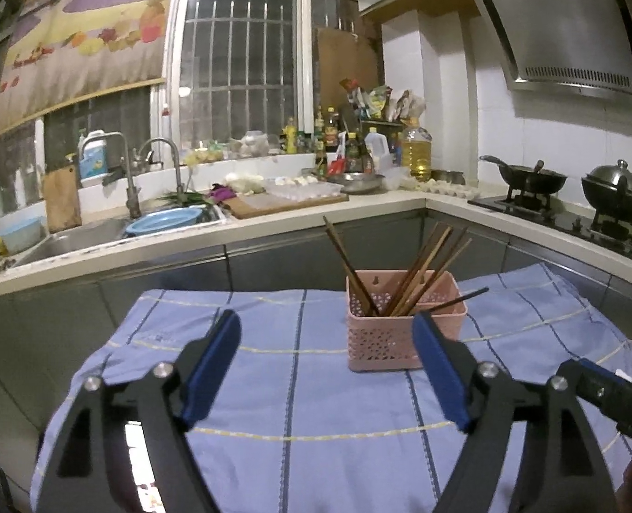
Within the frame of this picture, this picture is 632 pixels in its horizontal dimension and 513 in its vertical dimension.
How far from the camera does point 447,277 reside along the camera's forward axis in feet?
1.26

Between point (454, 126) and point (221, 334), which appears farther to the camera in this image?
point (454, 126)

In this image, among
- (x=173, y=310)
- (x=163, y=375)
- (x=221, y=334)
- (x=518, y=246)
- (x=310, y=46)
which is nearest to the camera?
(x=163, y=375)

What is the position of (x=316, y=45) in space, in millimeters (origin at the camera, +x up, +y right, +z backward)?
(1148, -8, -1150)

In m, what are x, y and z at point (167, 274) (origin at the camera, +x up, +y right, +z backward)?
(-0.048, -0.388, -0.636)

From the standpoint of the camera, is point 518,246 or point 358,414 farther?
point 518,246

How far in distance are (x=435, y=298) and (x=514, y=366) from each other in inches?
7.22

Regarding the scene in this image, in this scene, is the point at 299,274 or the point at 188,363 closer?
the point at 188,363

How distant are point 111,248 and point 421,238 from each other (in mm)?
1081

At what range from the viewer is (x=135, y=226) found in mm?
732

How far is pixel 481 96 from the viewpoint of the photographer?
3.400 ft

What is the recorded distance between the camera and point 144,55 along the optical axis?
0.79 m

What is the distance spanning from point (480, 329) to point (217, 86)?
149.4cm

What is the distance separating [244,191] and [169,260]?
0.51m

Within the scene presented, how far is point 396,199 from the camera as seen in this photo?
945 mm

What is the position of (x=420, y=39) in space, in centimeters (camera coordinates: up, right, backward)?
(112.5, 53.2, -99.7)

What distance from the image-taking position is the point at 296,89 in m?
1.23

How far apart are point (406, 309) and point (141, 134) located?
1254 mm

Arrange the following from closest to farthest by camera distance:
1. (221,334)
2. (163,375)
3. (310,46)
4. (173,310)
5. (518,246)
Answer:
(163,375) < (221,334) < (173,310) < (518,246) < (310,46)

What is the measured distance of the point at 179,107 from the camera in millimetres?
1061

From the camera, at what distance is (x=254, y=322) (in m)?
0.47

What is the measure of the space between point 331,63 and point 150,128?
100.4 centimetres

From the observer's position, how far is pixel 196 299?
52.9 centimetres
